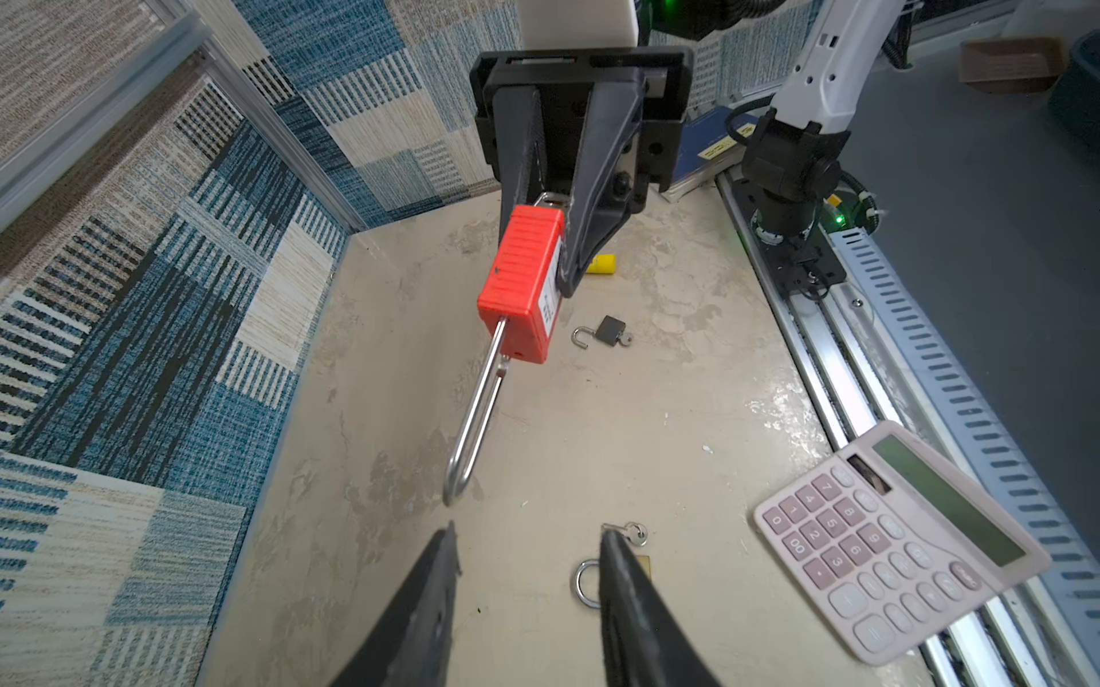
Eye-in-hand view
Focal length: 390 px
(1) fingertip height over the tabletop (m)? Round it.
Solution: 0.34 m
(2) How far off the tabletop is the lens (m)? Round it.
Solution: 0.44 m
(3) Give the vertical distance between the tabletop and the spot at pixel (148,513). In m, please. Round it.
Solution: 0.11 m
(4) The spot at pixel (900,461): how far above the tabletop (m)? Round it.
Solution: 0.03 m
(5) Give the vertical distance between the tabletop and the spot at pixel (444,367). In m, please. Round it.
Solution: 0.00 m
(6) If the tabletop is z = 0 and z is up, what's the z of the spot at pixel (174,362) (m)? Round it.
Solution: 0.16 m
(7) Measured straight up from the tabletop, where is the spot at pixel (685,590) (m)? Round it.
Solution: 0.00 m
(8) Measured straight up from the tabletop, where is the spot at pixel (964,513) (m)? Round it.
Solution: 0.03 m
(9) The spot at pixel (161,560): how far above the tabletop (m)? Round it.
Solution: 0.07 m
